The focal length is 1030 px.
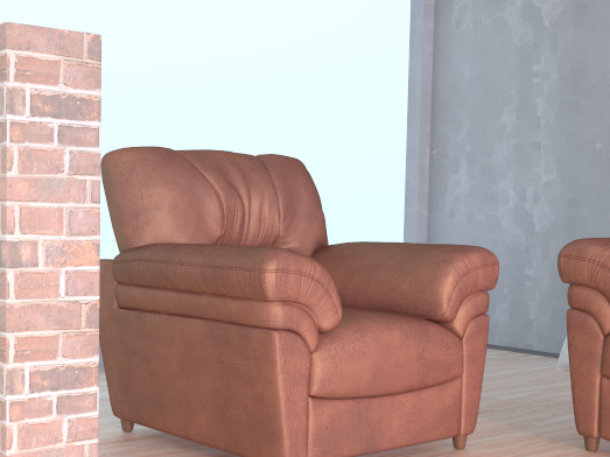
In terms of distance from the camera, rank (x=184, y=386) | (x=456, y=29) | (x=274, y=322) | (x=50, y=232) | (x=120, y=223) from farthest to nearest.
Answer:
(x=456, y=29)
(x=120, y=223)
(x=184, y=386)
(x=274, y=322)
(x=50, y=232)

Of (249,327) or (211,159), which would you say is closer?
(249,327)

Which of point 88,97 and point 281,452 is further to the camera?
point 281,452

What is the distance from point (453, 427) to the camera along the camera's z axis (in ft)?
10.2

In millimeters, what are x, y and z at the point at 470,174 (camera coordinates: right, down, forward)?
(904, -294, 5758)

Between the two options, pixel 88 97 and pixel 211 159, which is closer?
pixel 88 97

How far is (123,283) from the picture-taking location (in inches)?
123

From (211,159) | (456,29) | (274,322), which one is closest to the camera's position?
(274,322)

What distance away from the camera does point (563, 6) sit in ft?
17.5

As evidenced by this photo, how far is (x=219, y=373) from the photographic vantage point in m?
2.80

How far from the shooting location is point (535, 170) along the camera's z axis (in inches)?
214

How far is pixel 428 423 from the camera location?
3.02 metres

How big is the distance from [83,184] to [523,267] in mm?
3834

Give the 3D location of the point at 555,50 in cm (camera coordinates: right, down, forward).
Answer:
(126, -89, 536)

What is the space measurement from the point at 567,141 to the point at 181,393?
9.89ft

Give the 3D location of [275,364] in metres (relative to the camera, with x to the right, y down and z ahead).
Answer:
(-0.07, 0.35, 2.63)

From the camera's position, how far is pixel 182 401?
2960mm

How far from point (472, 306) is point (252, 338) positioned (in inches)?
31.1

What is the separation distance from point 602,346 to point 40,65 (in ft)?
6.43

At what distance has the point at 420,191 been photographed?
5941 mm

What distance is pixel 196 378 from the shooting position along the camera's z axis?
2.89 m

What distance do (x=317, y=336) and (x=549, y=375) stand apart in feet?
7.51

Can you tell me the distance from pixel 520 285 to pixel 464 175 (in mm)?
705
